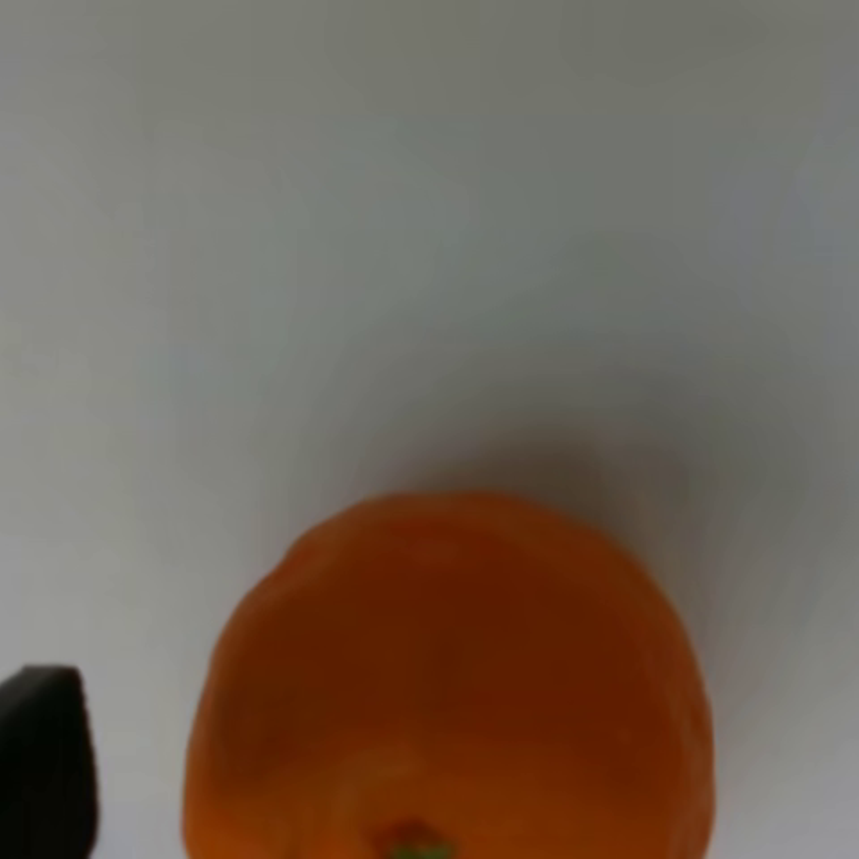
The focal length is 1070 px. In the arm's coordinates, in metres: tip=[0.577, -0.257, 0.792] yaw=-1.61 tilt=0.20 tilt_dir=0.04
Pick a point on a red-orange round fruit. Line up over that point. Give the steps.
Red-orange round fruit: pixel (457, 679)
Spot straight below the gripper: (516, 667)
Error right in the image ~ -0.007 m
Error up in the image ~ -0.001 m
Image right, in the arm's axes = (cos(yaw), sin(yaw)) = (cos(-1.61), sin(-1.61)) = (-0.039, -0.999)
Image up, in the arm's axes = (-sin(yaw), cos(yaw)) = (0.999, -0.039)
Move = error right * image right + error up * image up = -0.007 * (-0.039, -0.999) + (-0.001) * (0.999, -0.039) = (-0.001, 0.007) m
New position = tip + move = (0.577, -0.257) + (-0.001, 0.007) = (0.576, -0.250) m
Distance to move = sqrt((-0.001)**2 + 0.007**2) = 0.007 m
Lined up to begin with (within 0.02 m)? 0.007 < 0.02, so yes
